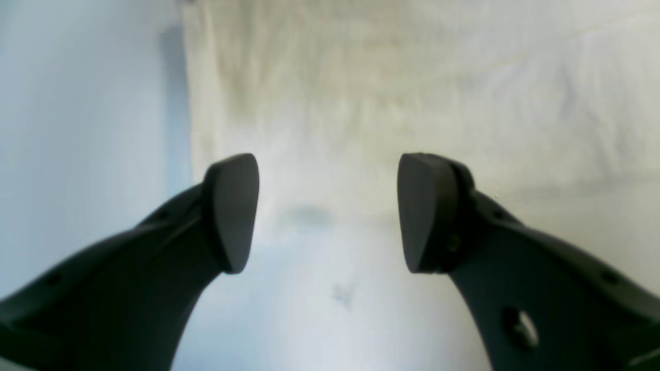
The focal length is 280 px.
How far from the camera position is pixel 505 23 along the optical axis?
0.176 meters

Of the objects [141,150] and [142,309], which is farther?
[141,150]

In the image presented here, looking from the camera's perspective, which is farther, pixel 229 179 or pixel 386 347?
pixel 386 347

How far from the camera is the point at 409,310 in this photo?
0.165 metres

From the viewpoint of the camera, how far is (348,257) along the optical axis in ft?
0.551

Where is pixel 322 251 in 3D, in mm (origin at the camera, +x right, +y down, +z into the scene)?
(-8, 38, 168)

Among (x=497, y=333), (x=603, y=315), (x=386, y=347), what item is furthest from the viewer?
(x=386, y=347)

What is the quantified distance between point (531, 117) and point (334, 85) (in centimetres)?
12.4

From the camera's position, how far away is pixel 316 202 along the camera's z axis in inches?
6.70

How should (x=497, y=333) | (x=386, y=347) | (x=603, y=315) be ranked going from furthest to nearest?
(x=386, y=347), (x=497, y=333), (x=603, y=315)

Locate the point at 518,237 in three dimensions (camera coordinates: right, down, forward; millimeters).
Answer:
(42, 11, 64)

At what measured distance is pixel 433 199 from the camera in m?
0.079

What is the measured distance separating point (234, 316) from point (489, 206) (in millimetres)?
153

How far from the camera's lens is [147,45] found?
0.581 feet

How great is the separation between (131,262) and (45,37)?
0.221m

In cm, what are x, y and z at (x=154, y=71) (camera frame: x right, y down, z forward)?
(-11.5, -7.4, 17.6)

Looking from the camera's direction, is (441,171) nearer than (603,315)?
No

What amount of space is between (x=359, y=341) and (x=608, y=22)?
0.255m

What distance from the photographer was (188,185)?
0.563 ft

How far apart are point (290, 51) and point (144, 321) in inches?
6.44

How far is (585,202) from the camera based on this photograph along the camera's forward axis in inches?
6.71

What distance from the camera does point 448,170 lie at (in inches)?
3.26

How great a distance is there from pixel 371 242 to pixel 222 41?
0.157m
